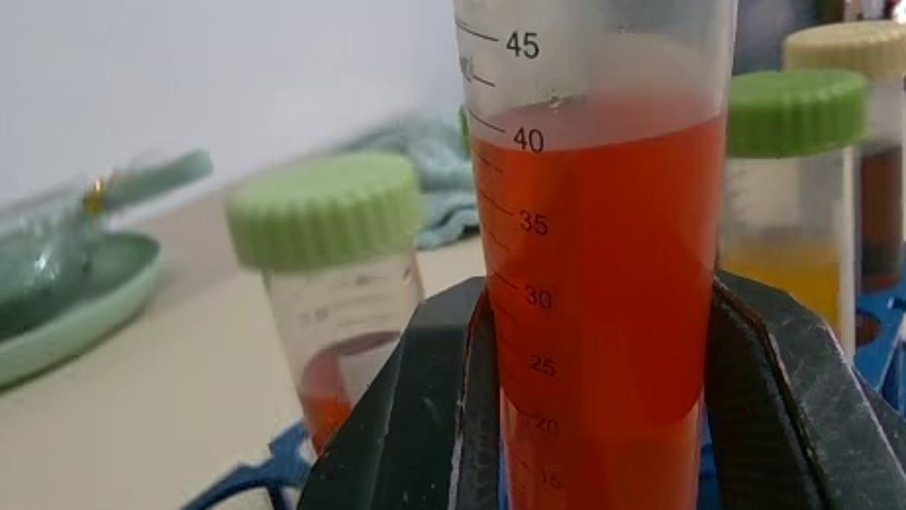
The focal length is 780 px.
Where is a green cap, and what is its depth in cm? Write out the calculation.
Location: (344, 208)
Edges: (233, 235), (418, 191)
Span in pixels = √((418 − 233)² + (235 − 191)²) = 190 px
Physical span ≈ 3.4 cm
Distance from the camera = focal length × physical span / span in pixels = 780 × 3.4 / 190 = 14.0 cm
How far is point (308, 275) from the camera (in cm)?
13.4
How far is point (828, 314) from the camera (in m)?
0.165
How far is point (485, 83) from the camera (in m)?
0.074
